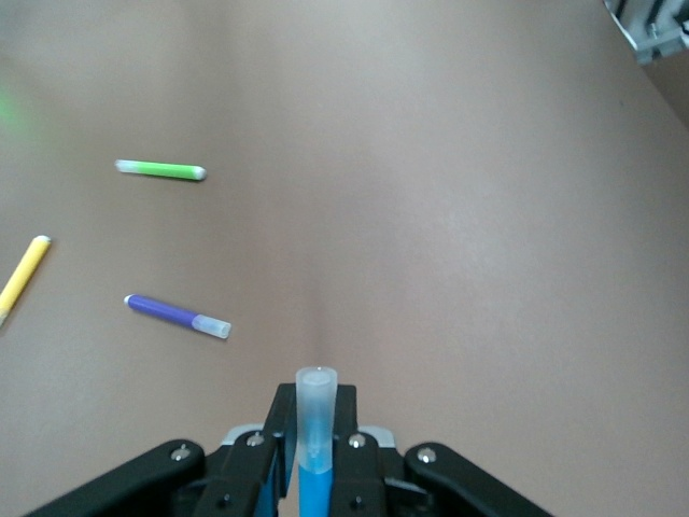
Please verify whether the lens is less than 7 centimeters from the blue marker at (314, 431). Yes or no?
no
For this image, determine the depth of pixel (389, 130). Answer in a sentence.
The camera is separated from pixel (389, 130) by 43.4 centimeters.
Please report the distance between the lens and pixel (230, 167). Answer in a sentence.
The image puts pixel (230, 167) at a depth of 48.1 centimeters.
So how far away from us is pixel (559, 265) in this picture? Answer in a sentence.
From the viewpoint of this photo, pixel (559, 265) is 33.7 centimeters away.
